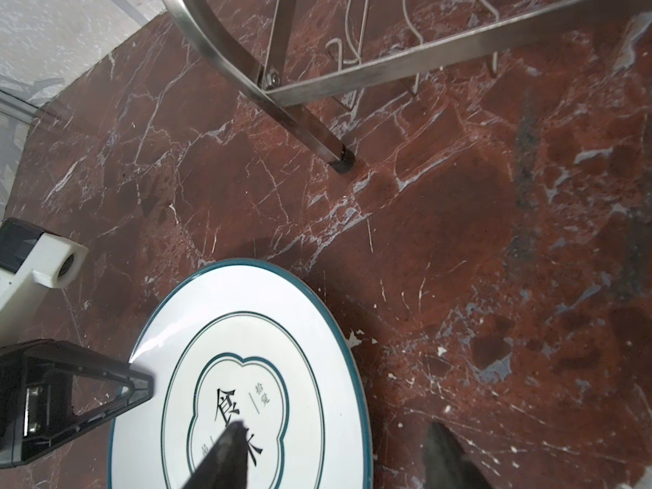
[request] What's the camera's distance to the point at x=553, y=19?
[reply] I'd say 10.5 cm.
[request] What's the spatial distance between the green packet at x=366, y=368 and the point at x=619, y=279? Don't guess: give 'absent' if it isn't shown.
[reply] absent
[request] How far away from the viewer does the dish rack at x=468, y=38 sit? Don't guess: give 'absent' if it isn't shown.
[reply] It's about 11.8 cm away.
